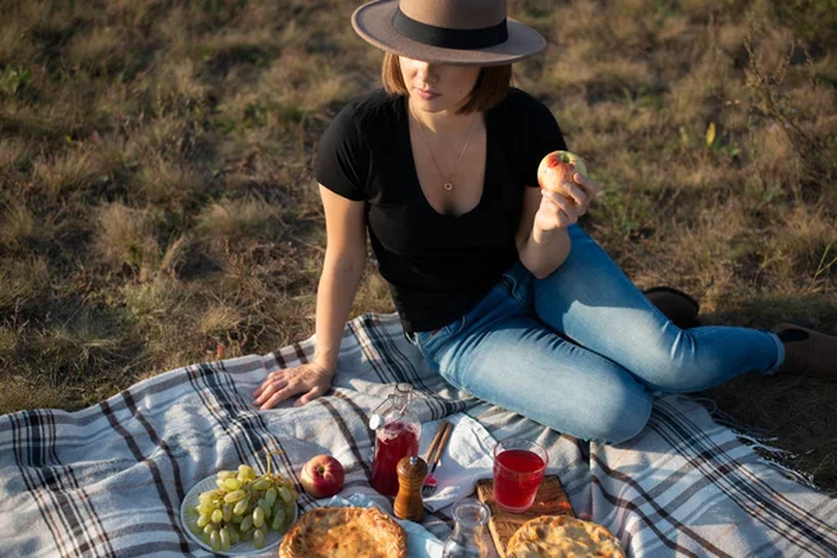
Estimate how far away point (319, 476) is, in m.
3.12
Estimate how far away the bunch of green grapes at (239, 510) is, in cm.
285.0
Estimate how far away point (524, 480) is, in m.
3.06
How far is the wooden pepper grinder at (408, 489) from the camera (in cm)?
295.3
